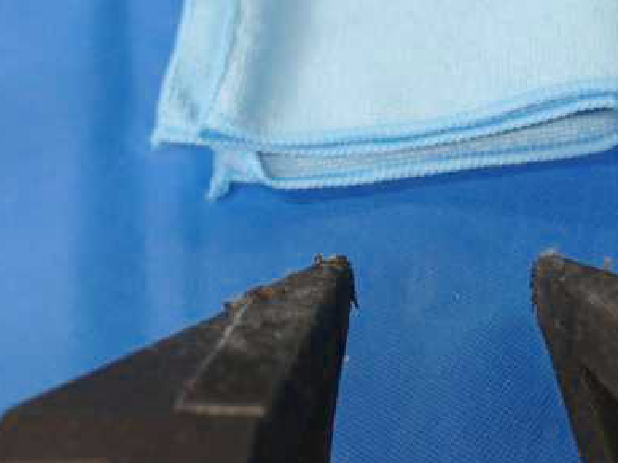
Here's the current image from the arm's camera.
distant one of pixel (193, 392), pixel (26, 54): pixel (26, 54)
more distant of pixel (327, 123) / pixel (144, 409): pixel (327, 123)
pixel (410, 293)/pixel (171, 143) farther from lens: pixel (171, 143)
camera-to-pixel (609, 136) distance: 12 in
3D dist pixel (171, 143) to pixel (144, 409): 11 in
